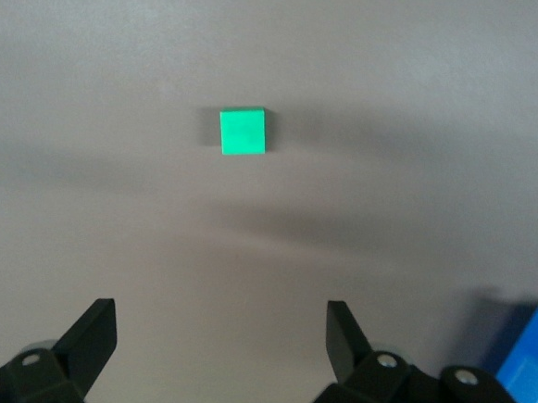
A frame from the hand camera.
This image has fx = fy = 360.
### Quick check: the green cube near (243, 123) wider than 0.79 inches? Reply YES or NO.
YES

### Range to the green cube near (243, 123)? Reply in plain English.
The green cube near (243, 123) appears at a camera distance of 282 millimetres.

